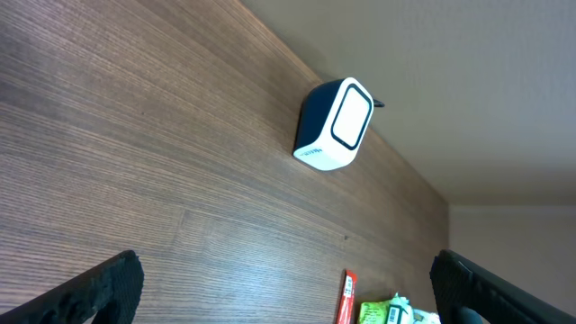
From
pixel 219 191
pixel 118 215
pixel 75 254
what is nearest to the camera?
pixel 75 254

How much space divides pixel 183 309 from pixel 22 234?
0.499ft

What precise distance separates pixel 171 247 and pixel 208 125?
0.451 feet

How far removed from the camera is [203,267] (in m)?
0.312

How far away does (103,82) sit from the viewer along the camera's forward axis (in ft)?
0.857

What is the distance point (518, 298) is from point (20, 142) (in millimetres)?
297

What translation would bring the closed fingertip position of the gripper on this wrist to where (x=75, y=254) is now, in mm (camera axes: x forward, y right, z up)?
(136, -170, -39)

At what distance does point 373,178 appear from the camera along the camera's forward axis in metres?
0.616

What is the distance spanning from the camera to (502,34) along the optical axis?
14.35 inches

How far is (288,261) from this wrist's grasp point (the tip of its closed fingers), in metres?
0.327

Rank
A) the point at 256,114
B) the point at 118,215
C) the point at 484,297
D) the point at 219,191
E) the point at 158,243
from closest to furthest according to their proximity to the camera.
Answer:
the point at 484,297
the point at 118,215
the point at 158,243
the point at 219,191
the point at 256,114

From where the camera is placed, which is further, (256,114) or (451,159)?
(451,159)

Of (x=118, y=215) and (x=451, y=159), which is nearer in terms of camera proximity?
(x=118, y=215)

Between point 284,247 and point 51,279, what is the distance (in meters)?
0.256

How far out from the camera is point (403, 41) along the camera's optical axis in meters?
0.408

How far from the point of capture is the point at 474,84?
45.5 centimetres

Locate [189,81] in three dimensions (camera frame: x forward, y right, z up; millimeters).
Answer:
(325, -110, 91)

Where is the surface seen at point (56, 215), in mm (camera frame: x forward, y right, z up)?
(226, -182, -41)

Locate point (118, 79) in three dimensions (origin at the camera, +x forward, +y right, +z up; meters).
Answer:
(0.271, -0.159, 0.078)

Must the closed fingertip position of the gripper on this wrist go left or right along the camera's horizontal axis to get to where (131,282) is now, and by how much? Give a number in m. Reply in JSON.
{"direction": "left", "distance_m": 0.048}

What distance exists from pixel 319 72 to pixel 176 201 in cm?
33.2

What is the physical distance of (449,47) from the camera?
399 mm

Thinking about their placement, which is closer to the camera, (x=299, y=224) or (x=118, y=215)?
(x=118, y=215)

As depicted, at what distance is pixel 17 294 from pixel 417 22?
0.483m

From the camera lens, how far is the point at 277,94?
427 millimetres

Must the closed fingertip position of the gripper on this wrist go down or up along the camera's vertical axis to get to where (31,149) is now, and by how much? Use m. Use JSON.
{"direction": "up", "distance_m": 0.044}

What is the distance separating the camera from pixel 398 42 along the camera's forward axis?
41.2 cm
